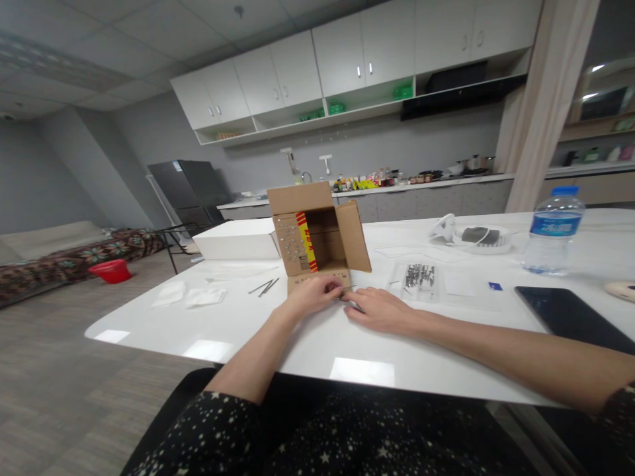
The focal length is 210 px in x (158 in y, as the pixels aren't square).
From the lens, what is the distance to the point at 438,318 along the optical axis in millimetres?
291

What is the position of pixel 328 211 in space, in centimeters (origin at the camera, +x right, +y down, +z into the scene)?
(3.4, -10.3, 62.4)

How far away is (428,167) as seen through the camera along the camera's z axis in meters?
2.314

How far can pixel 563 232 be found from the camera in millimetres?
361

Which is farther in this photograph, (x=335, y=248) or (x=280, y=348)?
(x=335, y=248)

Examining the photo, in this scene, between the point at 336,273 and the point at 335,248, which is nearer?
the point at 336,273

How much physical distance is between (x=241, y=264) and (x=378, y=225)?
58.3cm

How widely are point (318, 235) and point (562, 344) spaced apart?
1.713 ft

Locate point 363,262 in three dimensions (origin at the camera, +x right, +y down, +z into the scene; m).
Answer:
(0.098, 0.070, 0.425)

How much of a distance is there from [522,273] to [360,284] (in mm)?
354

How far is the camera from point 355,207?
1.338 ft

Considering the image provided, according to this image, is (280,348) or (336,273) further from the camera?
(336,273)

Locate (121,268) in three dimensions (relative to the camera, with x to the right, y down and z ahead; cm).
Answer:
(-245.5, 51.0, 275.9)

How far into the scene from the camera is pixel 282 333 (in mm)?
321

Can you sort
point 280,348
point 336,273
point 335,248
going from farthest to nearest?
point 335,248, point 336,273, point 280,348

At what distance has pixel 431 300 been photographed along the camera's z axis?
1.279ft

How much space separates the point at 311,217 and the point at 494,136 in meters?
2.571

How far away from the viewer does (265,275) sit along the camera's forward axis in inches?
25.07

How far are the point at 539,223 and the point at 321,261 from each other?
0.500 m

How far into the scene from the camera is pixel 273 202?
49.6cm

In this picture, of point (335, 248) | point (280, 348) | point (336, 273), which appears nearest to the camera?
point (280, 348)

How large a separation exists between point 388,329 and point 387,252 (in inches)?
14.71

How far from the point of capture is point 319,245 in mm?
625
